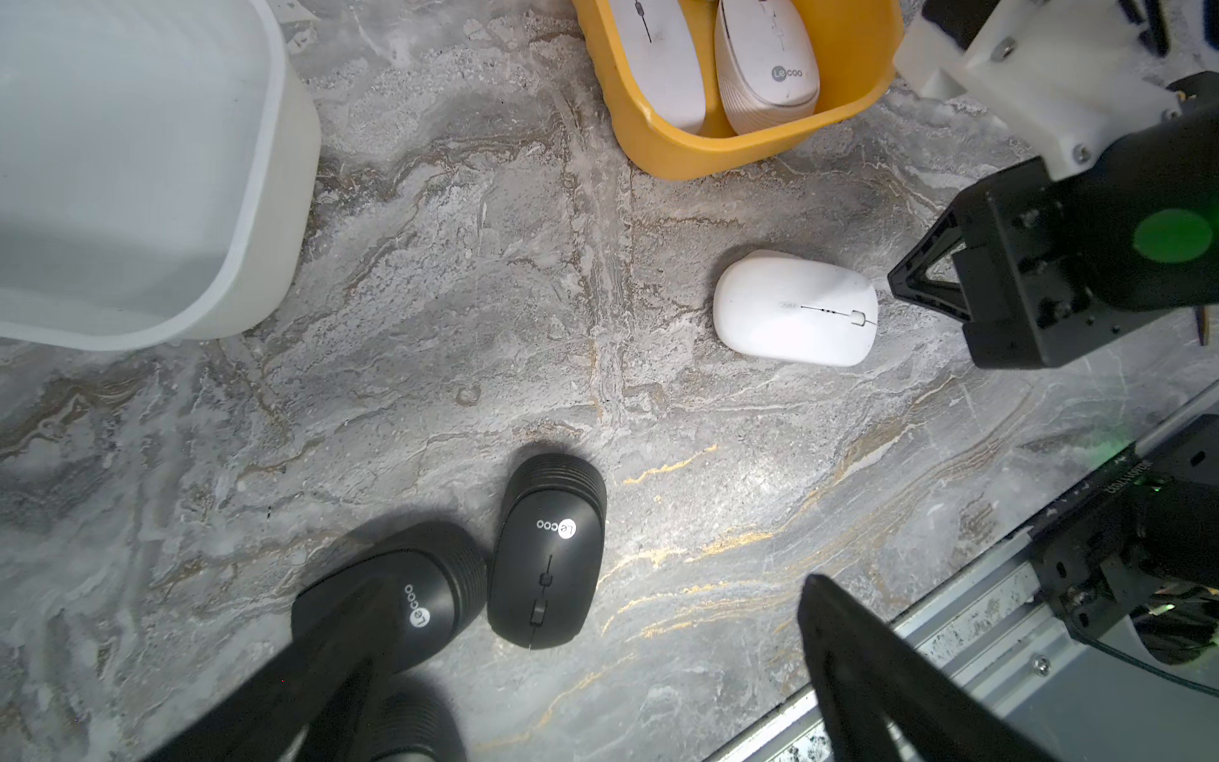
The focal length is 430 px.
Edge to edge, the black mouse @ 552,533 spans 5.5 cm.
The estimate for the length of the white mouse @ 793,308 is 10.2 cm.
